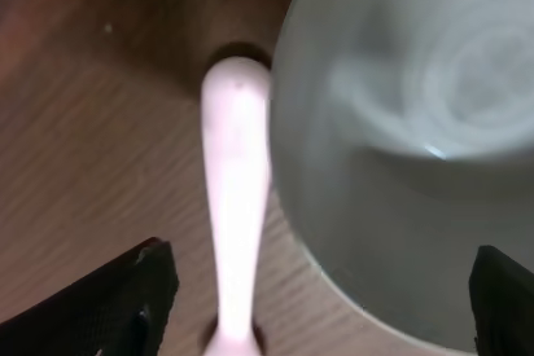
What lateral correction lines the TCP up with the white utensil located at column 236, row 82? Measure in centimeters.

Best guess: 2.4 cm to the left.

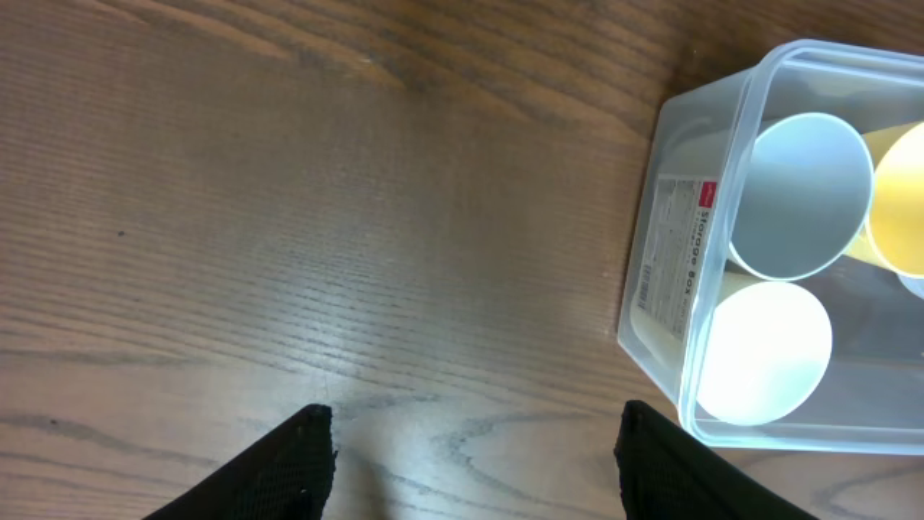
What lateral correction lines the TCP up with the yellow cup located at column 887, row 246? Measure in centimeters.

Best guess: 20.8 cm to the right.

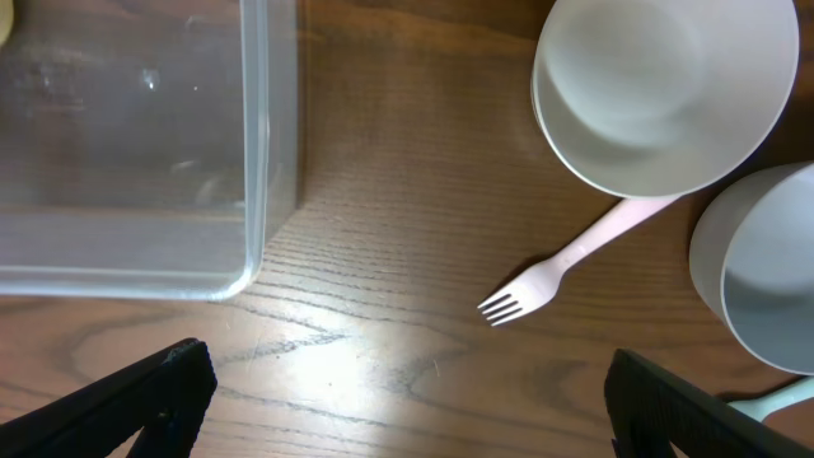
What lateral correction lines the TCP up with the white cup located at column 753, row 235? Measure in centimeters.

Best guess: 21.5 cm to the right.

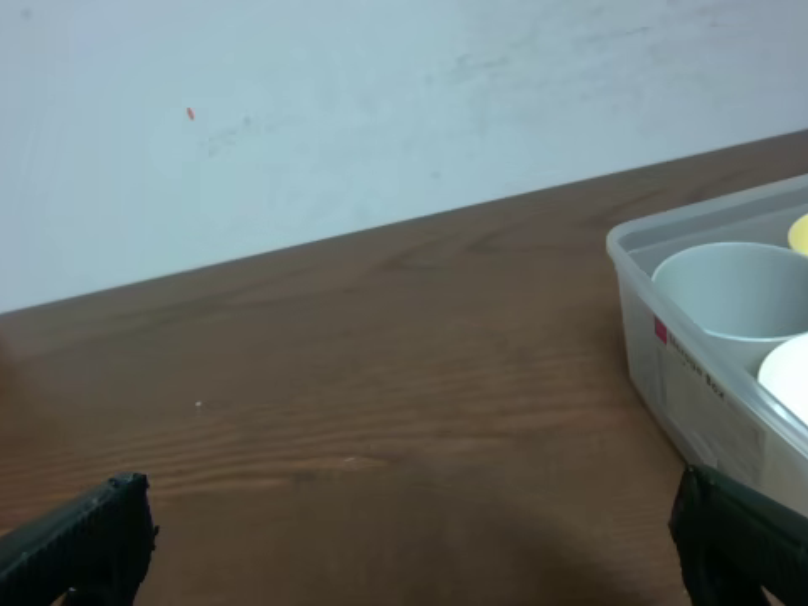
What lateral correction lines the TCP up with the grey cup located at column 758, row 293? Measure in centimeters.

Best guess: 17.5 cm to the right.

